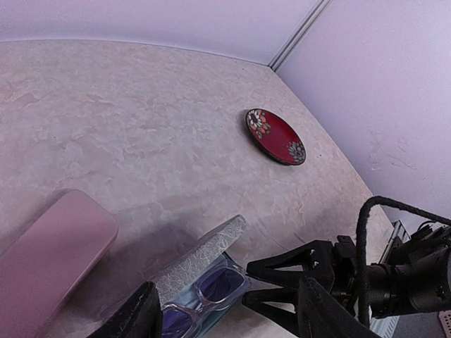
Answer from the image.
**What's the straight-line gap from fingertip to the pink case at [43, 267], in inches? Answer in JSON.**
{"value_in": 6.8}

